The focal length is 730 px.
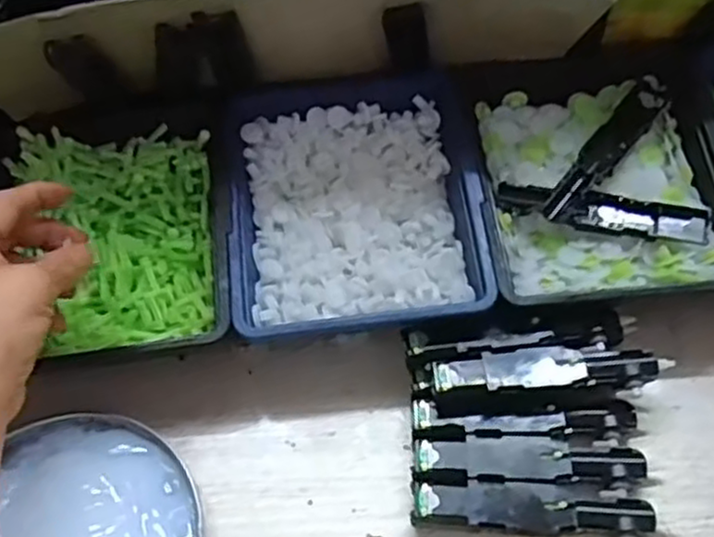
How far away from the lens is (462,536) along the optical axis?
0.379 m

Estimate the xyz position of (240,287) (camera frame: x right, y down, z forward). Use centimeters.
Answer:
(-6.5, 1.1, 40.6)

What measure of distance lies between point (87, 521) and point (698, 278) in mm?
351

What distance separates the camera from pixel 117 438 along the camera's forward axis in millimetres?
405

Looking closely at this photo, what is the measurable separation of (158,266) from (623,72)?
1.043ft

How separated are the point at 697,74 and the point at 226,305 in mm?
324

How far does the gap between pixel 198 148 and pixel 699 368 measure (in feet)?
1.085

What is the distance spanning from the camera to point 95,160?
44.8cm

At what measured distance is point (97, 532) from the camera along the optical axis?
371 mm

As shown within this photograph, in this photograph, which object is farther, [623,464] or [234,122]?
[234,122]

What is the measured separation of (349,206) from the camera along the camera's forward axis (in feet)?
1.456

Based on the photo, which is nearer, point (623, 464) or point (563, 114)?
point (623, 464)

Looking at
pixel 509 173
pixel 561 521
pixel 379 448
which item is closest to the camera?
pixel 561 521

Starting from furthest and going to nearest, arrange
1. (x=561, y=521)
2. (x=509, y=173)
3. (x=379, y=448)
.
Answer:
1. (x=509, y=173)
2. (x=379, y=448)
3. (x=561, y=521)

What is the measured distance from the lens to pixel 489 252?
1.340 feet

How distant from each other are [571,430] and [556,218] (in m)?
0.120

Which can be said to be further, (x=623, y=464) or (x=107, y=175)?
(x=107, y=175)

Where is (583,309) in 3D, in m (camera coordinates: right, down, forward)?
(0.125, 0.023, 0.405)

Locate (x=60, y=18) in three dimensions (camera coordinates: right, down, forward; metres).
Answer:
(-0.150, -0.126, 0.370)

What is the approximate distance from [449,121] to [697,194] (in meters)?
0.154

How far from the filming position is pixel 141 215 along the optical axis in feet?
1.474

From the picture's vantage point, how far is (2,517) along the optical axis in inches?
14.93

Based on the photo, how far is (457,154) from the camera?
0.443 meters
